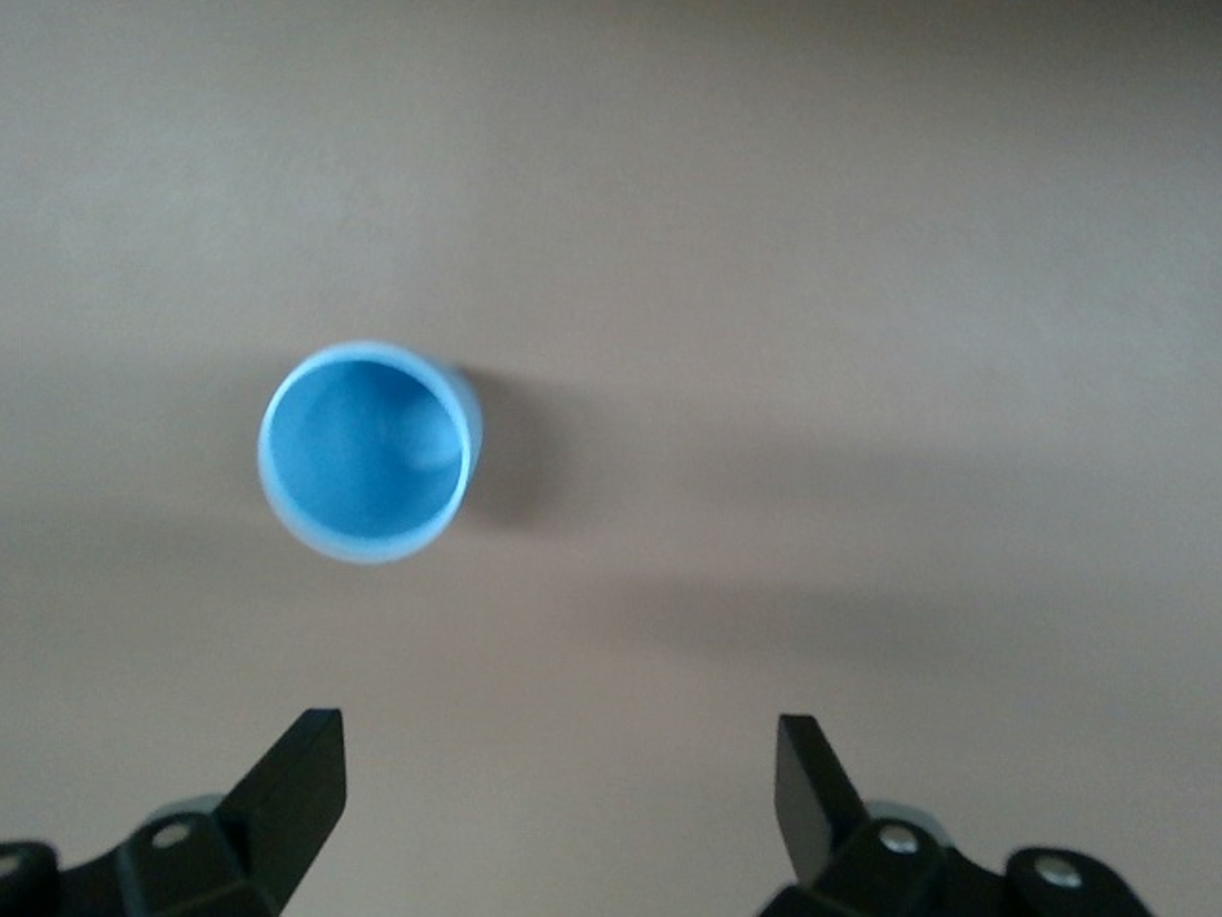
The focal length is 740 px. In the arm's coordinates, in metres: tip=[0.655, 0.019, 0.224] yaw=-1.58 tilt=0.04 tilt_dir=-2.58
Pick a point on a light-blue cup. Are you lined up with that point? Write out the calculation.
Light-blue cup: at (371, 434)
Going straight down, the gripper lands at: (581, 509)
Offset right in the image ≈ -0.102 m
Offset up in the image ≈ 0.043 m
Image right, in the arm's axes = (cos(yaw), sin(yaw)) = (cos(-1.58), sin(-1.58)) = (-0.009, -1.000)
Image up, in the arm's axes = (-sin(yaw), cos(yaw)) = (1.000, -0.009)
Move = offset right · image right + offset up · image up = -0.102 · (-0.009, -1.000) + 0.043 · (1.000, -0.009) = (0.044, 0.102) m
Goal = tip + move = (0.655, 0.019) + (0.044, 0.102) = (0.699, 0.121) m
Distance to move = √(0.044² + 0.102²) = 0.111 m
Lined up (within 0.02 m)? 0.111 ≥ 0.02, so no
